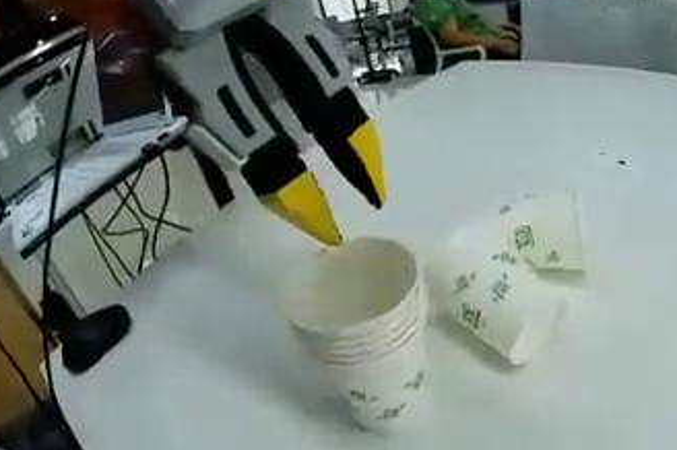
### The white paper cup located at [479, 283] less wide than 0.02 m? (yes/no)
No

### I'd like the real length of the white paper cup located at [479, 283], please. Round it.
0.09 m

